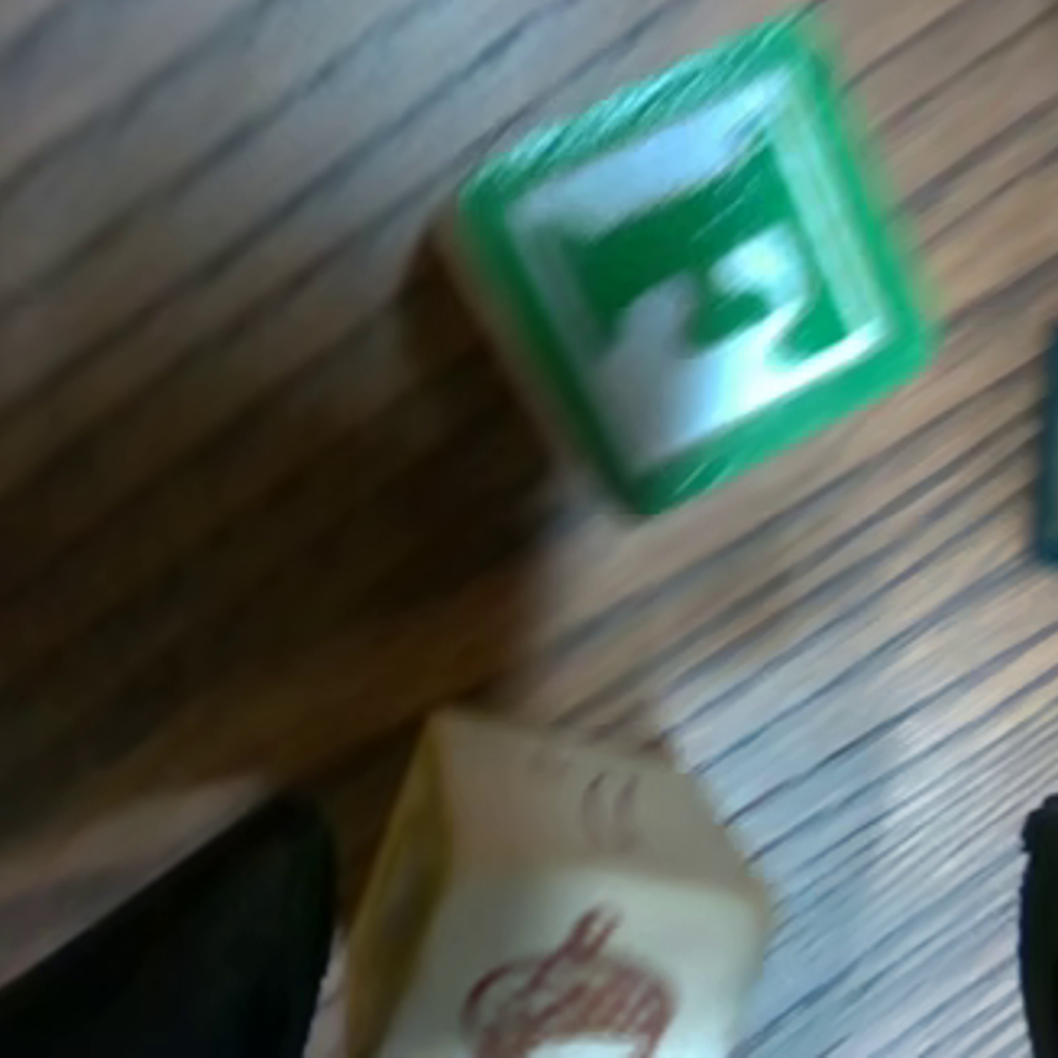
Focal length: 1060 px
Please work out how wide the teal cube is. -> 31 mm wide.
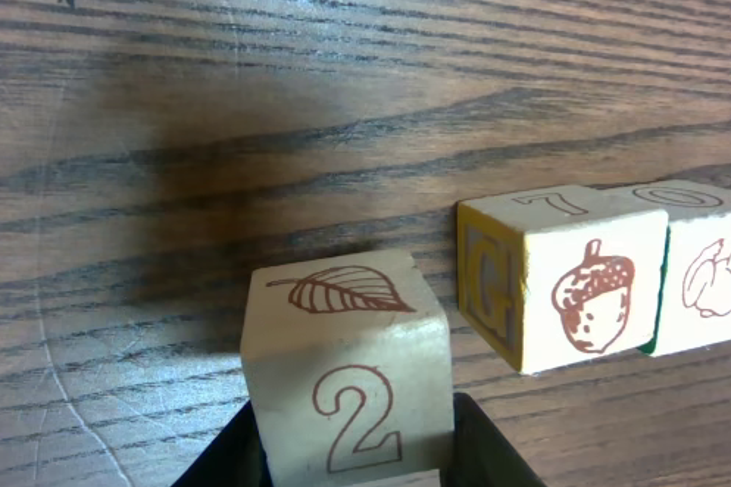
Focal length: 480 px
Please work out how wide the pale block @ (347, 331) is. -> 32 mm wide.
